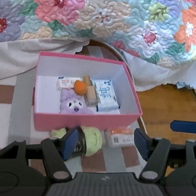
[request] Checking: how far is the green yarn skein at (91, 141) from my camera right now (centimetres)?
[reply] Somewhere near 35 centimetres.
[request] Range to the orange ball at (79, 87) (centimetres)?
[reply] That's 45 centimetres.
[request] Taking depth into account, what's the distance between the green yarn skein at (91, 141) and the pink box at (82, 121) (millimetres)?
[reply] Approximately 54 millimetres.
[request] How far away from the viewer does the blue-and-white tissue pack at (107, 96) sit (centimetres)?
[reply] Around 51 centimetres.
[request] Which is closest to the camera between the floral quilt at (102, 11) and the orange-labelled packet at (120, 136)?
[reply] Closer: the floral quilt
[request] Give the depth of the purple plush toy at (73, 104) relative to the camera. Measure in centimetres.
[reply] Somewhere near 42 centimetres.
